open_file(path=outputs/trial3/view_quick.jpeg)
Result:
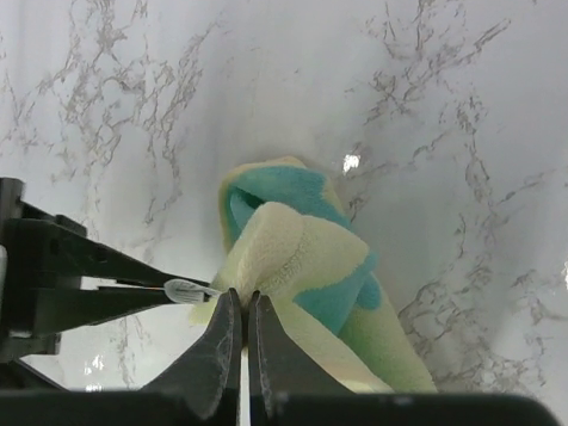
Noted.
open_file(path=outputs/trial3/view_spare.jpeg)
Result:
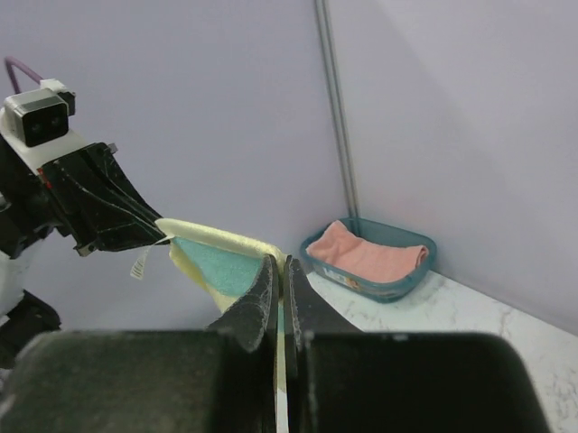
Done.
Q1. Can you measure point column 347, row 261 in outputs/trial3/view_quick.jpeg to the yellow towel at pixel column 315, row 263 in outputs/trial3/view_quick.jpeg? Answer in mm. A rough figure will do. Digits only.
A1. 15

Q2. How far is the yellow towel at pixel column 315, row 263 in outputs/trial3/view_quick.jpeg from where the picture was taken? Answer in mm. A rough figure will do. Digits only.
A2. 187

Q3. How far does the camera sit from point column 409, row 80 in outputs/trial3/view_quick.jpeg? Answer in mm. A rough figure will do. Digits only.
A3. 271

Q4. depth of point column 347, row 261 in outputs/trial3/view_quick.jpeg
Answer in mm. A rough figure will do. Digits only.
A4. 194

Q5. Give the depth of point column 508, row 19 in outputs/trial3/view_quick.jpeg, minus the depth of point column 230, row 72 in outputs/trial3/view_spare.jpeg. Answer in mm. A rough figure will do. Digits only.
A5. -600

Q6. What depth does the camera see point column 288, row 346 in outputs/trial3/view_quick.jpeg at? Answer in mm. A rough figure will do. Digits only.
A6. 99

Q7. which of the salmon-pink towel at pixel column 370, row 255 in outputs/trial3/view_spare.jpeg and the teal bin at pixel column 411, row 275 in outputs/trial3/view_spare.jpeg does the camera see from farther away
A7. salmon-pink towel

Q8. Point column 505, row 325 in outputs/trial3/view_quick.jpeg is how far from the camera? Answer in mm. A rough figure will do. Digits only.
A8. 256

